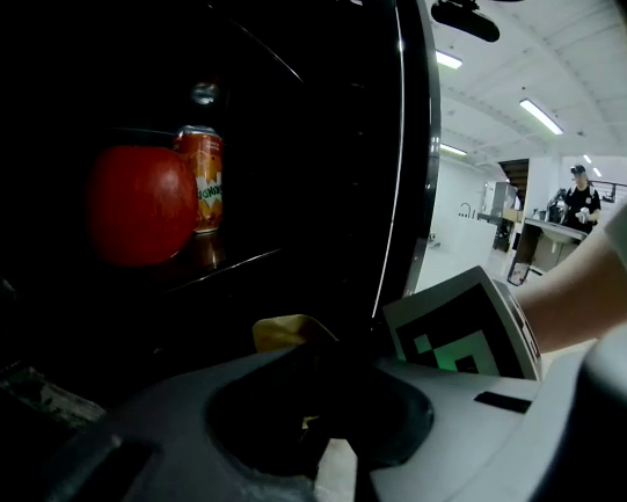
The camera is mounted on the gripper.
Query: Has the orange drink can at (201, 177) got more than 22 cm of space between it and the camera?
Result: no
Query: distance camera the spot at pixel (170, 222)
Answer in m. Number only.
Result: 0.074
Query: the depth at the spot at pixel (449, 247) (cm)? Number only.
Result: 224.0
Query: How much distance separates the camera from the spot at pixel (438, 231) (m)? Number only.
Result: 2.494
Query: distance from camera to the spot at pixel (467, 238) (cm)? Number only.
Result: 205.2
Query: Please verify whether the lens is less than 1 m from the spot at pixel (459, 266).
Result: no
